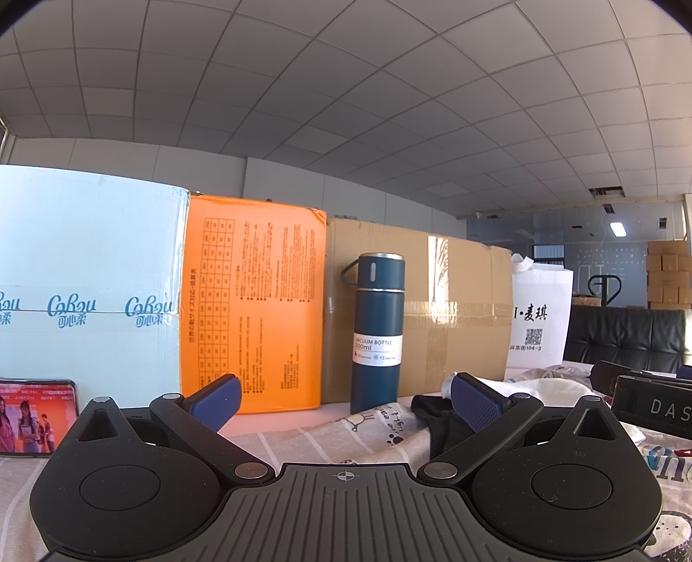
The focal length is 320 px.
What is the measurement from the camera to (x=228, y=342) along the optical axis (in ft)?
1.272

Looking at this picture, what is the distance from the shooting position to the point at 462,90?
7.097 feet

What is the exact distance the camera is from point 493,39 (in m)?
1.479

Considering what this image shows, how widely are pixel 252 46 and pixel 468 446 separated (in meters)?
2.593

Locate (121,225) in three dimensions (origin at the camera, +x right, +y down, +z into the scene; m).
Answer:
(-0.225, -0.073, 0.259)

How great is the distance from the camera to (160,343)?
0.296 metres

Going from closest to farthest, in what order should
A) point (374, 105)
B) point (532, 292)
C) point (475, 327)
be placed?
point (475, 327)
point (532, 292)
point (374, 105)

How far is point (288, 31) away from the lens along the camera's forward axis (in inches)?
63.15

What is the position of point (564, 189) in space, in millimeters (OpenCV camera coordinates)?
(3195, -1597, 3769)

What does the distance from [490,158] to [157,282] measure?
4002 millimetres

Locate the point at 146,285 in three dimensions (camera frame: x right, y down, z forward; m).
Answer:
(-0.204, -0.013, 0.283)

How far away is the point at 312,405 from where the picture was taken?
435 millimetres

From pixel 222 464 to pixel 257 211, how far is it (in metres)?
0.382

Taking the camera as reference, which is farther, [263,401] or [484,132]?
[484,132]

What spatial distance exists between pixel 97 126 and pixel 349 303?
3.917 meters

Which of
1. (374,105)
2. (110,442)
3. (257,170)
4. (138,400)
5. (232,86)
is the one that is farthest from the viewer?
(257,170)

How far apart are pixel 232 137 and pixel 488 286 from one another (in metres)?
3.574

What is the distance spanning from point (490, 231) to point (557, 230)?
1411 millimetres

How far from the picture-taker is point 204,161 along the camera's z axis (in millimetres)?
3511

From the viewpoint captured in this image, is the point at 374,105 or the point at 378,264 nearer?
the point at 378,264

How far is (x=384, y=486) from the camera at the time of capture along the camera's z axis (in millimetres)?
58

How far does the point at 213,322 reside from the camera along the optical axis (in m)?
0.380

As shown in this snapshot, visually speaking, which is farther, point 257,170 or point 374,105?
point 257,170
